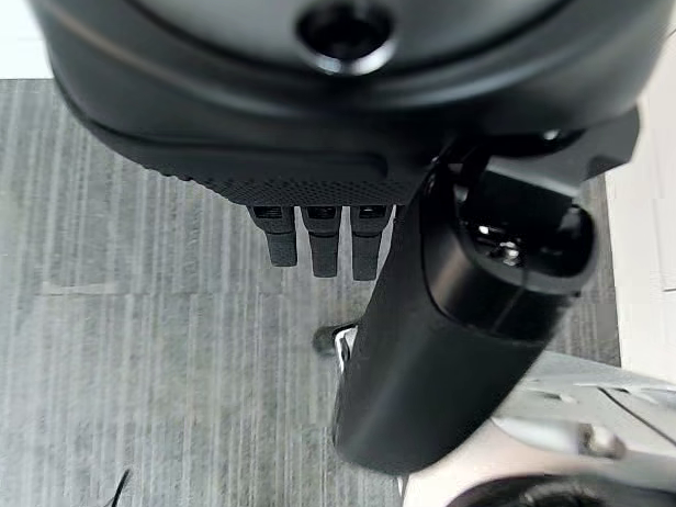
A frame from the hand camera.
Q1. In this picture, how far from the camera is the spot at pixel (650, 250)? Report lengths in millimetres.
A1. 524 millimetres.

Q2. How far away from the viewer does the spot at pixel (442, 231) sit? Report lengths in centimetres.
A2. 6.1 centimetres.

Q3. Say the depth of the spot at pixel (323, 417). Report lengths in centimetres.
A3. 52.6 centimetres.

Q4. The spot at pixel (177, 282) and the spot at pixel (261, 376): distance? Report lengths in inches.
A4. 7.8 inches.

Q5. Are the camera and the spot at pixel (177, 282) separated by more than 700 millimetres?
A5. No.

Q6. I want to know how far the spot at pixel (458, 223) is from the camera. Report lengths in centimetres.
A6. 6.0 centimetres.

